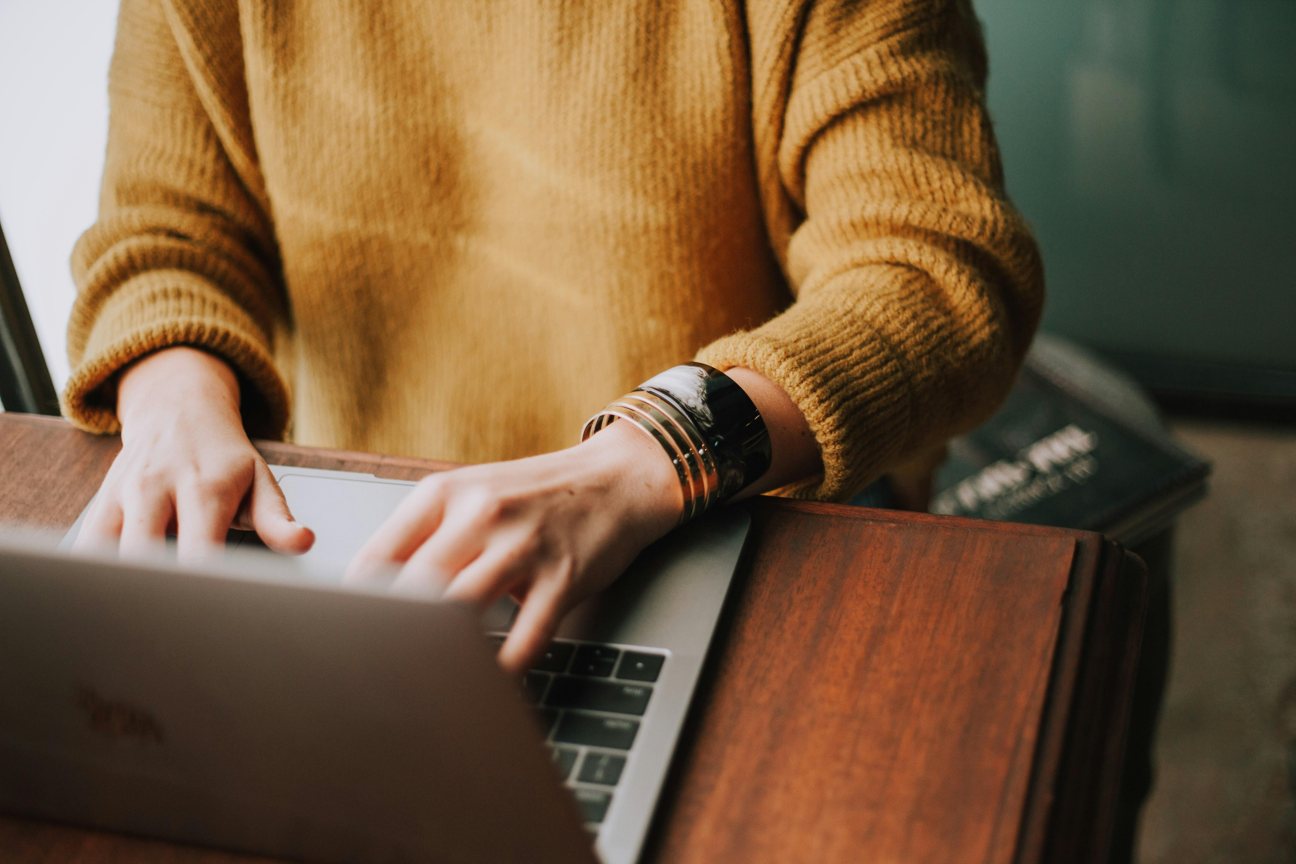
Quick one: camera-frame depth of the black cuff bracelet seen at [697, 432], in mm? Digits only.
527
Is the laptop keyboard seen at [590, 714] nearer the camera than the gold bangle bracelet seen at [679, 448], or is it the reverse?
laptop keyboard
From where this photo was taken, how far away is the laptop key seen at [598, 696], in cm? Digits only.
45.5
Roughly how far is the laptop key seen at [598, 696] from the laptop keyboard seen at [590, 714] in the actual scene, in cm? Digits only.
0.9
